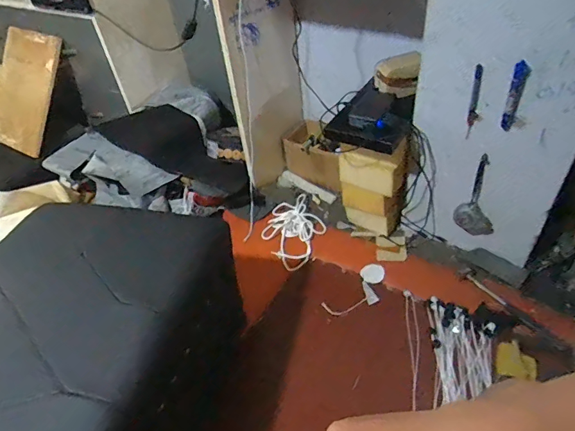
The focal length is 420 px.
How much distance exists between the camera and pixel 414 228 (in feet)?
3.974

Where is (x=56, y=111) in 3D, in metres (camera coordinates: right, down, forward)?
(-0.859, -0.385, 1.556)

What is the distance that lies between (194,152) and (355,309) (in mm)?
724

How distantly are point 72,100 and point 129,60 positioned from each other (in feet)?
1.232

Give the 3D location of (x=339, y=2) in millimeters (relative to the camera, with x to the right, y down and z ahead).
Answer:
(139, -565, 1110)

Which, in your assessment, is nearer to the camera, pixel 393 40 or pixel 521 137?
pixel 521 137

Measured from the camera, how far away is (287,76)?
1279 millimetres

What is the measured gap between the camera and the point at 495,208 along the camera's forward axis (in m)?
1.066

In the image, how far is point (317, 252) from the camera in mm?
1170

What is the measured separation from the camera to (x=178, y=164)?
136.0 cm

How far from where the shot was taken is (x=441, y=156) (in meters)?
1.018

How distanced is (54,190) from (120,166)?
0.267 m

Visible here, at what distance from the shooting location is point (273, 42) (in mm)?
1206

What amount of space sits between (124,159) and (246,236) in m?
0.406

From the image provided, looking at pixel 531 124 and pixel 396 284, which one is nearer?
pixel 531 124

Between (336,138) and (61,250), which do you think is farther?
(336,138)

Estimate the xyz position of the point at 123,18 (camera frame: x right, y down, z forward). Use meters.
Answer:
(-0.501, -0.601, 1.279)

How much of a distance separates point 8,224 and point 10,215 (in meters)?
0.037

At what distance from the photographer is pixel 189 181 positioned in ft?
3.991

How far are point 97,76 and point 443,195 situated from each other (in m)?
1.187

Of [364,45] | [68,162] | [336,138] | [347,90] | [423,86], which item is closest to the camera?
[423,86]

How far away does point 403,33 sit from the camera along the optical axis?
1048 millimetres

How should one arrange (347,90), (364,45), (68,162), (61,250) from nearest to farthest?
1. (61,250)
2. (364,45)
3. (347,90)
4. (68,162)
